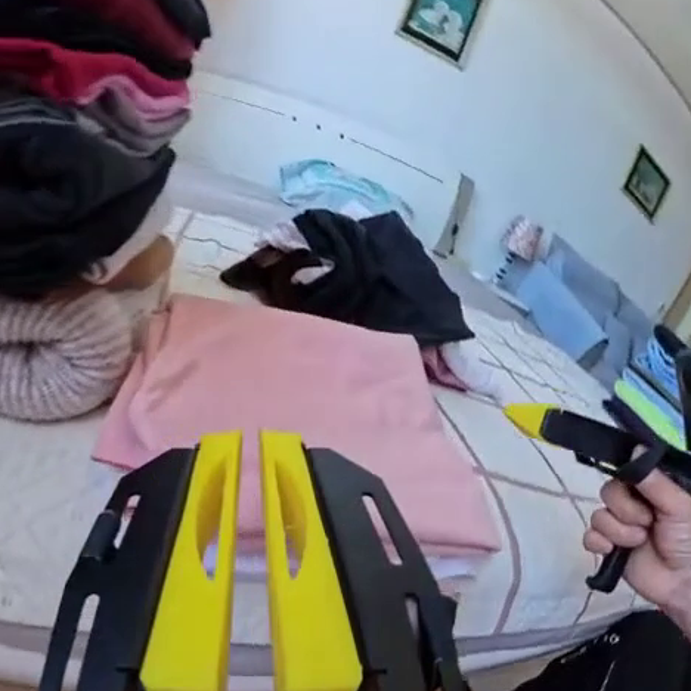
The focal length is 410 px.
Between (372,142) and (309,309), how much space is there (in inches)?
73.31

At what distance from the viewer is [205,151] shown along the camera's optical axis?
183.0cm

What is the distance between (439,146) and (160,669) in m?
2.46

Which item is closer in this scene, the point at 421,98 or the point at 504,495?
the point at 504,495

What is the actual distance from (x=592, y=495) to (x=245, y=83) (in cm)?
203.4

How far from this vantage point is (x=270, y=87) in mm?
1801

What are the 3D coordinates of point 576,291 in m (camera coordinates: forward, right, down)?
(2.449, 1.434, -0.380)

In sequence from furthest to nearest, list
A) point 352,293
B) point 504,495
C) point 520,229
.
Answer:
point 520,229, point 352,293, point 504,495

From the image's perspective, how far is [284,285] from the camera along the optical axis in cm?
48.7

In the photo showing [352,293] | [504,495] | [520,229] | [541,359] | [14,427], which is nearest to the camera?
[14,427]

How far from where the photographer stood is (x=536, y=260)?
248.8 cm

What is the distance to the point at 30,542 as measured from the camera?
169mm

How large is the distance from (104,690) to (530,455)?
21.95 inches

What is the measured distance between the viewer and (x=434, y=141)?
2.15m

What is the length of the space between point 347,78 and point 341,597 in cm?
226.5

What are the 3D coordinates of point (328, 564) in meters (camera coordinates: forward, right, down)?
(0.076, -0.002, 0.044)

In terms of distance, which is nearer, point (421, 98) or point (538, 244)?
point (421, 98)

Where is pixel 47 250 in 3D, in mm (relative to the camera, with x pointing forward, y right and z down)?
(203, -170, -66)

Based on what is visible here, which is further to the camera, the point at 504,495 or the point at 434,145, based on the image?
the point at 434,145

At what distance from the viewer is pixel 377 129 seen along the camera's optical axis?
2.04 m

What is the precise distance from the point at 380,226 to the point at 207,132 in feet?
5.35

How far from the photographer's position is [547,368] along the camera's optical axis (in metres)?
1.08

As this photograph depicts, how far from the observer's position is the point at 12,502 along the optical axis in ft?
0.60
